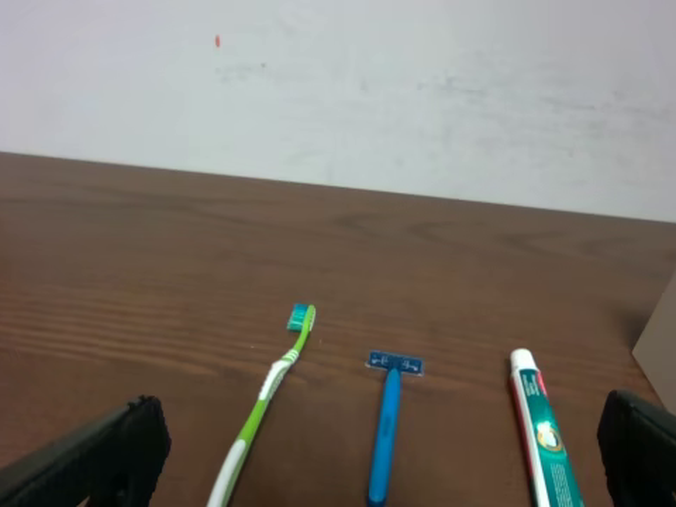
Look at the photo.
- how much further forward from the jaw tips to the blue razor
(Unit: centimetres) Roughly is fine. Just the number.
= 19
- Right or left: which way to slide the gripper toward the green toothbrush?
= left
- Is the green toothbrush beyond where the jaws end up after a 40 centimetres advance along their pointing direction? True or false?
= false
- Need to know: does aligning with the blue razor require a leftward move of the jaws? True or false?
= false
